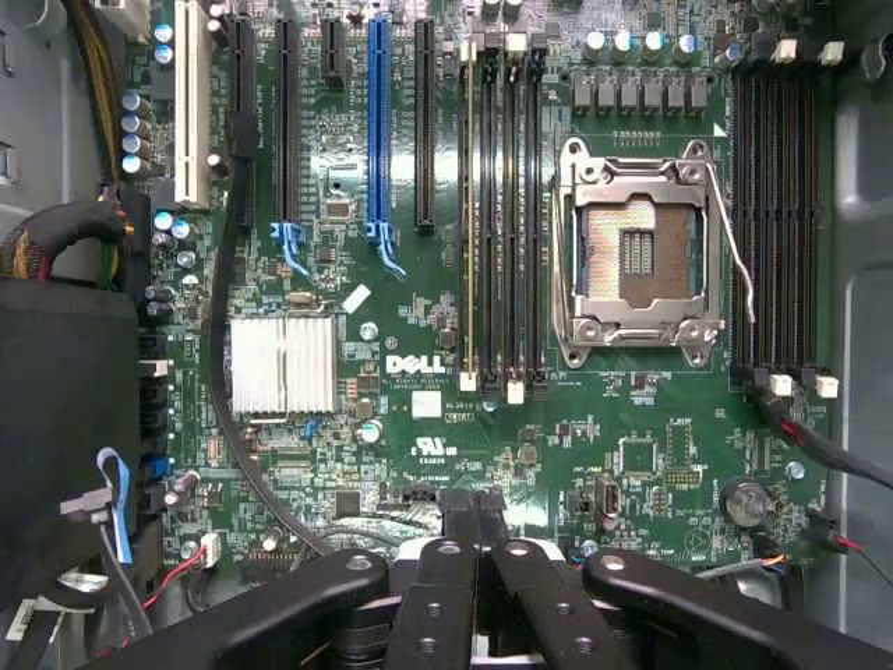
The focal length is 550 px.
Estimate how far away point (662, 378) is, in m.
0.251
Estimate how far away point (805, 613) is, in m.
0.270
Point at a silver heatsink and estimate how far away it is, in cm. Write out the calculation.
Pixel: (283, 355)
Opposite edges: (231, 366), (333, 363)
Apparent span = sqrt((333 - 231)**2 + (366 - 363)**2) = 102 px
Real span ~ 4.5 cm
Depth = focal length * real span / apparent span = 550 * 4.5 / 102 = 24.3 cm
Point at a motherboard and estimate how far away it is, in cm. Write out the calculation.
Pixel: (500, 292)
Opposite edges: (154, 284), (826, 284)
Apparent span = 826 - 154 = 672 px
Real span ~ 30.8 cm
Depth = focal length * real span / apparent span = 550 * 30.8 / 672 = 25.2 cm
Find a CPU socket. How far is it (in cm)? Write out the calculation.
Pixel: (636, 240)
Opposite edges: (636, 160), (638, 347)
Apparent span = sqrt((638 - 636)**2 + (347 - 160)**2) = 187 px
Real span ~ 8.4 cm
Depth = focal length * real span / apparent span = 550 * 8.4 / 187 = 24.7 cm
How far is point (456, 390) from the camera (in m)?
0.250
